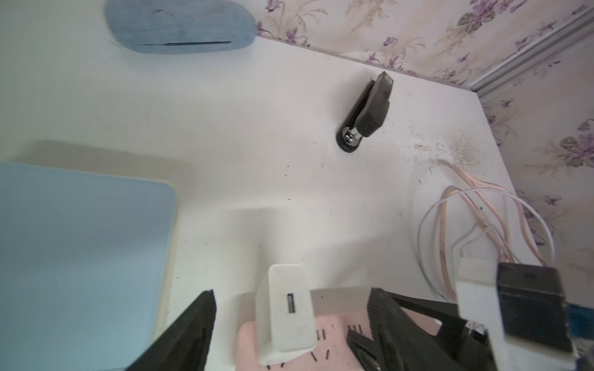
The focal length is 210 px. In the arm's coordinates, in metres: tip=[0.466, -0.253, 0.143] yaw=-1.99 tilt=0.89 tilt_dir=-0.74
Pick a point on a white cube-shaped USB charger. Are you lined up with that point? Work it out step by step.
White cube-shaped USB charger: pixel (283, 320)
Where the gripper would land if it went straight down: (262, 287)
Offset right in the picture ≈ 0.012 m
Offset up in the picture ≈ -0.018 m
Picture right, in the arm's axes = (cos(yaw), sin(yaw)) = (cos(-1.99), sin(-1.99)) = (-0.407, -0.913)
Picture up, in the arm's axes = (-sin(yaw), cos(yaw)) = (0.913, -0.407)
Move = offset right × picture right + offset up × picture up = 0.012 × (-0.407, -0.913) + (-0.018) × (0.913, -0.407) = (-0.021, -0.004) m
Goal = tip + move = (0.466, -0.253) + (-0.021, -0.004) = (0.445, -0.257) m
Length of the move = √((-0.021)² + (-0.004)²) = 0.021 m
Lined up (within 0.02 m)? 0.021 ≥ 0.02, so no
